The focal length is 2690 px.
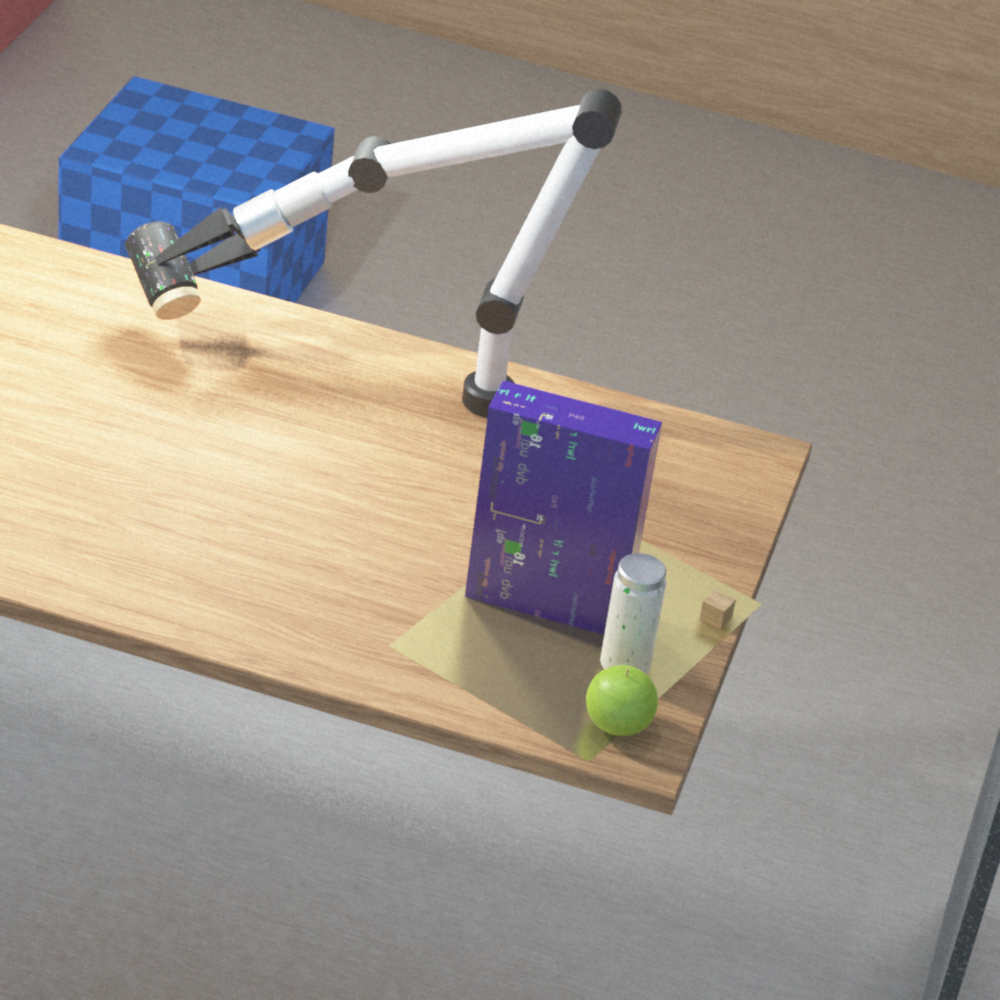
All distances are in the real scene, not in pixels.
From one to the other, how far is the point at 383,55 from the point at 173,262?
2.38 metres

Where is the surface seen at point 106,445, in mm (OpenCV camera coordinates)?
(-496, -69, 3399)

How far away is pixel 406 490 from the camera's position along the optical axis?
3.39 meters

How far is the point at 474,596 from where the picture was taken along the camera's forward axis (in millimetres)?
3234

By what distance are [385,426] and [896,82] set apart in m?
2.41

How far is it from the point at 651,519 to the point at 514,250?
38.0 centimetres

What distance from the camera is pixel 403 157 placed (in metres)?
3.43

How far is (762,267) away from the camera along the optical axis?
528.1 centimetres

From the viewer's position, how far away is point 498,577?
320.6 centimetres

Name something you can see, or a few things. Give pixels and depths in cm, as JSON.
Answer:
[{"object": "cube", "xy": [717, 609], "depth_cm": 322.7}, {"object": "box", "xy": [558, 504], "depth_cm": 311.7}]

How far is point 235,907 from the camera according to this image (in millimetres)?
3813

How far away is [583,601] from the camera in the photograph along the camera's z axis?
3190mm

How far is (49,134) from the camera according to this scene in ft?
17.68

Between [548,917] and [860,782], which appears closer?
[548,917]

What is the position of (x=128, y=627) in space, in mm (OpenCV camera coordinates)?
(-432, 148, 3133)

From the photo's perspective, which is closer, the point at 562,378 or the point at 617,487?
the point at 617,487

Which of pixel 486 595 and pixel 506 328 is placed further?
pixel 506 328

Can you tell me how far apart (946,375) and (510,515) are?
2.09 m
